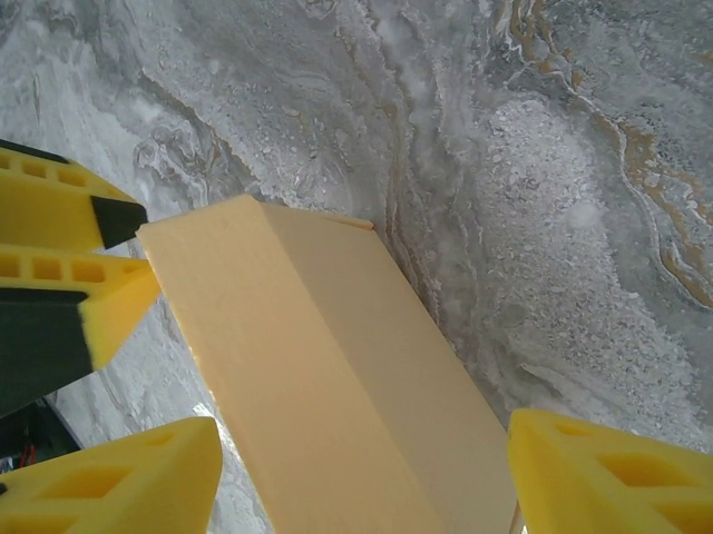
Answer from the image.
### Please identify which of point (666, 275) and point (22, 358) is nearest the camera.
point (22, 358)

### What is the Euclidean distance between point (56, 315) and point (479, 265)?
roughly 174 mm

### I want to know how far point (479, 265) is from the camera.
roughly 215 mm

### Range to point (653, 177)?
roughly 178 mm

